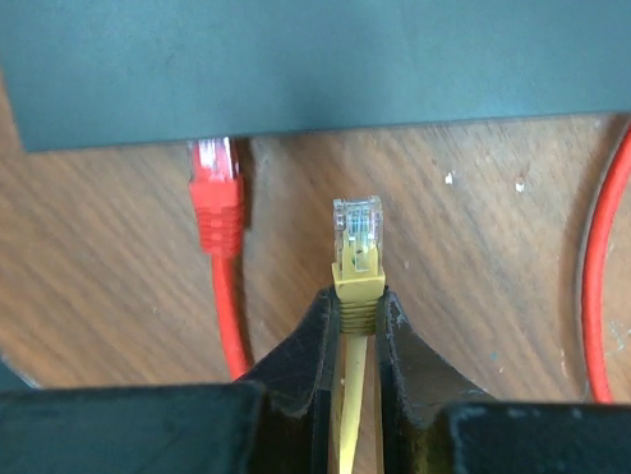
| measured depth of the plug at (358, 234) (mm) | 126 |
| camera-to-switch at (327, 26) distance (mm) | 114 |
| closest to lens, point (101, 3) or point (74, 294) | point (101, 3) |
| how much farther point (447, 335) is than point (326, 17) (mm) | 53 |
| point (539, 0) camera distance (mm) | 110 |
